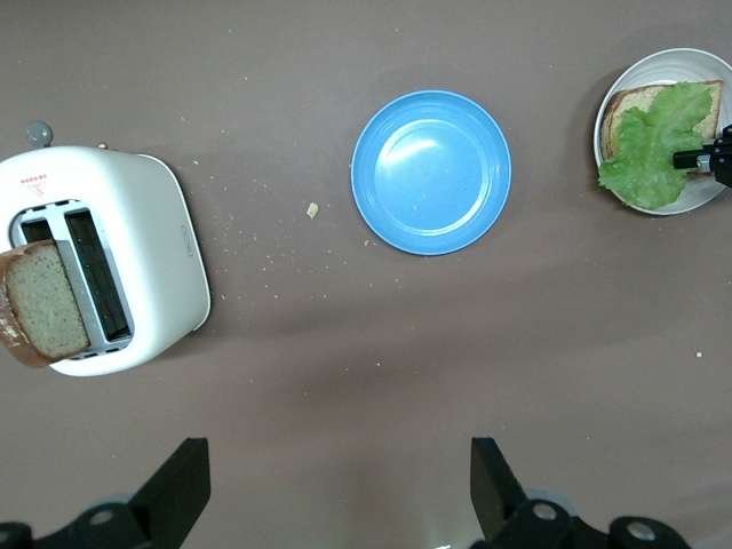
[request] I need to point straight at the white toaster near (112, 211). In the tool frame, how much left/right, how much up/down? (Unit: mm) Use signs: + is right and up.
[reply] -229, 104
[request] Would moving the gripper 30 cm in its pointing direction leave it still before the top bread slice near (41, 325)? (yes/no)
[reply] no
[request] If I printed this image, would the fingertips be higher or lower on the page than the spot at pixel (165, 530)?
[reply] higher
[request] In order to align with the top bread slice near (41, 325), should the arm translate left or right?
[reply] left
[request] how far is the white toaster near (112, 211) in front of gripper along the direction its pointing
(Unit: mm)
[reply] 255
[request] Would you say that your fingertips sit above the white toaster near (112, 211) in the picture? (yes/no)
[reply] no
